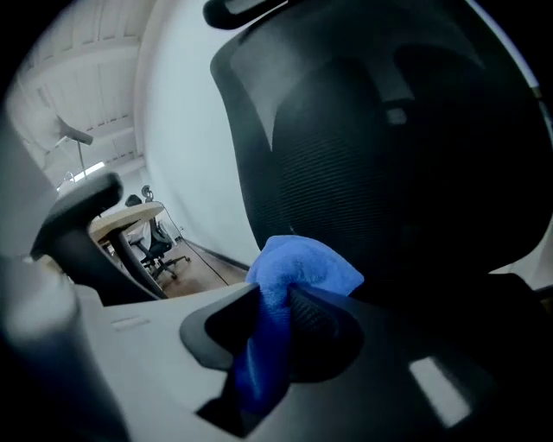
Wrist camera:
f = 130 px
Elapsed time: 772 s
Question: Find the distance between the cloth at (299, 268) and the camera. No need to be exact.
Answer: Somewhere near 102 mm.

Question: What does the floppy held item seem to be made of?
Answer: Soft fabric

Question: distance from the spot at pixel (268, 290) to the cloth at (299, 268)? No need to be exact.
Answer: They're about 31 mm apart.

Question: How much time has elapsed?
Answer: The elapsed time is 772 seconds.

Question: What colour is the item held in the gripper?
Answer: Blue

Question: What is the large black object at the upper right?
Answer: It is the back of an office chair.

